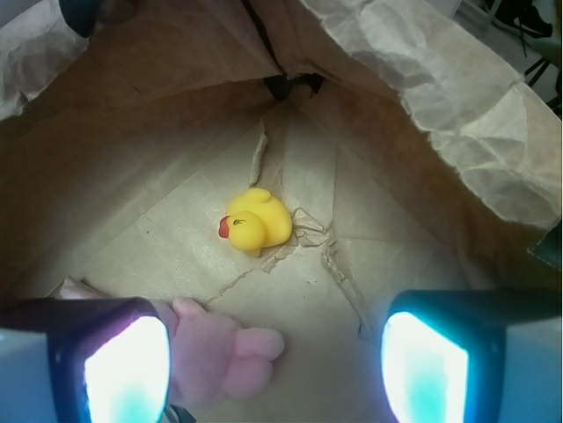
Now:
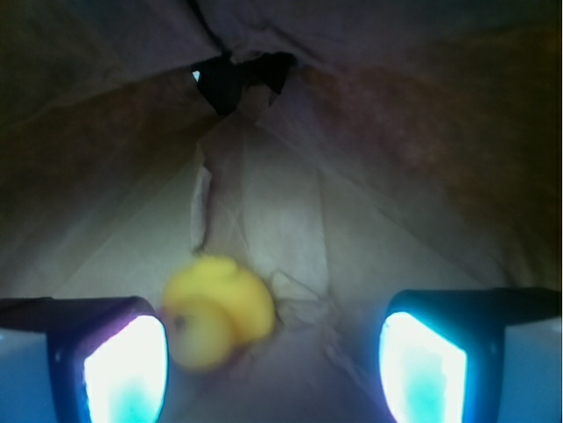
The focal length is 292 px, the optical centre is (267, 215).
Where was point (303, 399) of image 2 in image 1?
[303, 288]
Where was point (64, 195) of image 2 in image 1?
[170, 141]
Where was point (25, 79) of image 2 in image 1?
[176, 73]
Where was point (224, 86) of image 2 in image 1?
[282, 82]
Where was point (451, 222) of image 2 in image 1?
[422, 193]
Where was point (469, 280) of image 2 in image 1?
[428, 235]
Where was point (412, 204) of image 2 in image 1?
[397, 178]
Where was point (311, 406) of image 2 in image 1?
[307, 293]
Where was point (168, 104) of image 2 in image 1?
[243, 89]
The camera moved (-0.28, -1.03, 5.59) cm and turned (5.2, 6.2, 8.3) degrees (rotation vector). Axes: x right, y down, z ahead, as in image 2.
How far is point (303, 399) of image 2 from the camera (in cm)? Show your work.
Same point in image 1: (303, 288)
Lens distortion: too large to triangulate
Estimated depth ≈ 9.0 cm
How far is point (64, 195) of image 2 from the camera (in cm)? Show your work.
Same point in image 1: (170, 141)
Lens distortion: too large to triangulate
Estimated depth ≈ 9.9 cm
